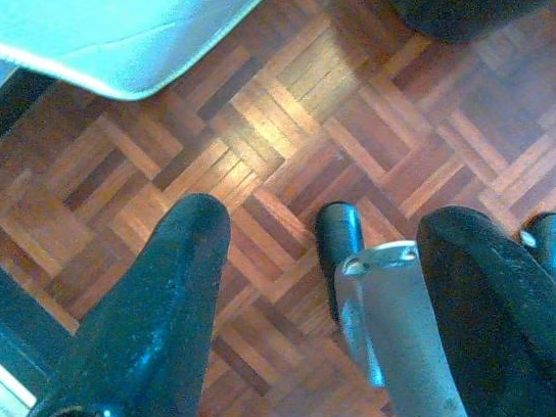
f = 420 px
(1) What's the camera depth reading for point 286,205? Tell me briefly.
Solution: 66 cm or so.
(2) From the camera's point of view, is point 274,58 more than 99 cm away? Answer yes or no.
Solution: No.
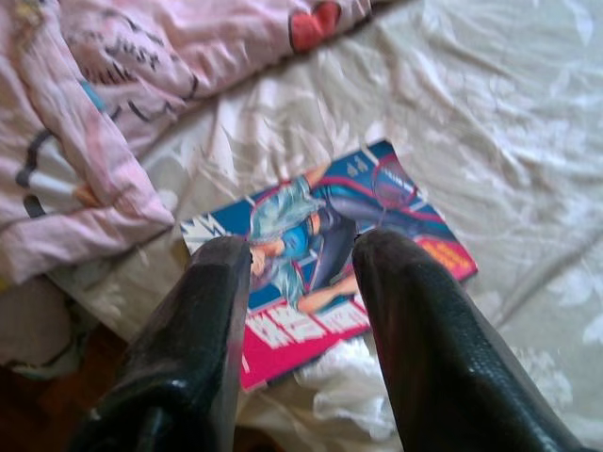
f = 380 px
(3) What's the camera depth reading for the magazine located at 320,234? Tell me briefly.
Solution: 33 cm or so.
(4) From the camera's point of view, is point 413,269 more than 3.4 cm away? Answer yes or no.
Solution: Yes.
